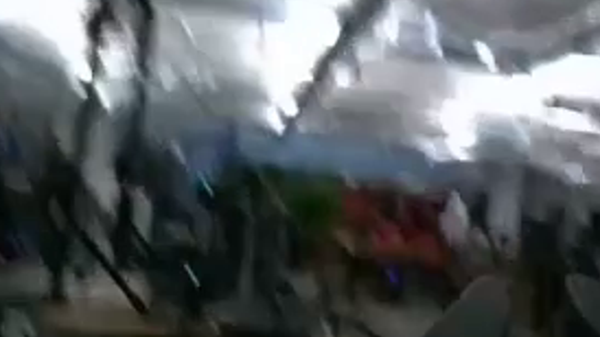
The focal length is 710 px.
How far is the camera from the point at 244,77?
196.68 inches

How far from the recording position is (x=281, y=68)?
196.15 inches

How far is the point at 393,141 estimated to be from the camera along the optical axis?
16.695 feet

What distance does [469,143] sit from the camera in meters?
5.04

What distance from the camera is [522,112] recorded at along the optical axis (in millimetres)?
4917

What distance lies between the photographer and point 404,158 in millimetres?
5083

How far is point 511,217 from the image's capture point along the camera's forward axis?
16.207 feet

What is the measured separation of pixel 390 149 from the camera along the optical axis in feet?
16.77

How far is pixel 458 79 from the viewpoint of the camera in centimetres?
484.9
